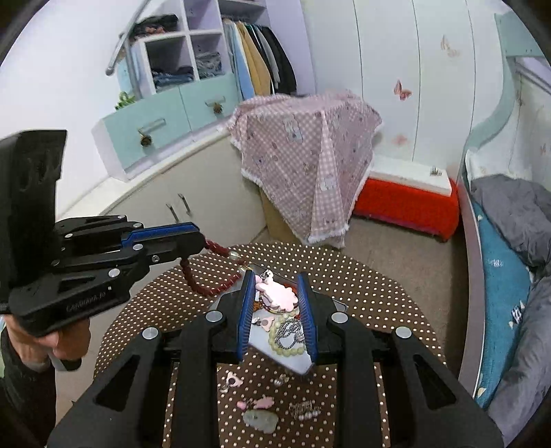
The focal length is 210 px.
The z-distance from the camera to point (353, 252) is 122.7 cm.
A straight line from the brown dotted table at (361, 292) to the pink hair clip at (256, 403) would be 21.3 cm long.
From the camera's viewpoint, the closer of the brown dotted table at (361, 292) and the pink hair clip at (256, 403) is the pink hair clip.
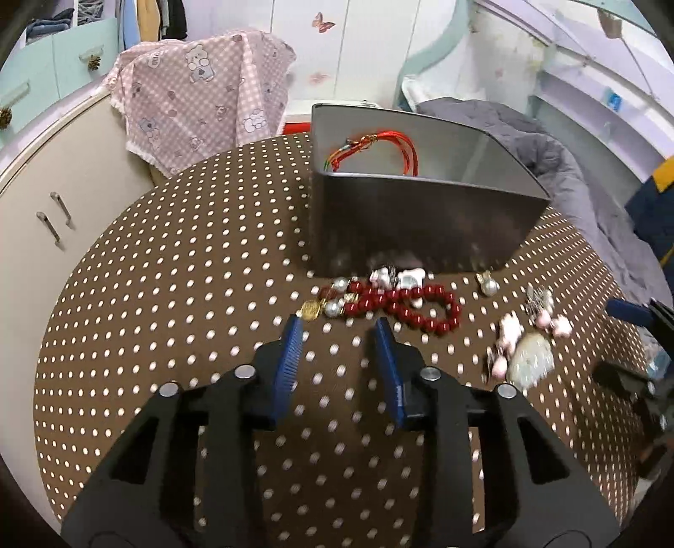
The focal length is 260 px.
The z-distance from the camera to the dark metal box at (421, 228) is 12.4 cm.
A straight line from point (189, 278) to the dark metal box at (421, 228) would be 13.3 cm long.
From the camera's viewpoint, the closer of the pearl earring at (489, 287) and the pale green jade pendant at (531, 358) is the pale green jade pendant.
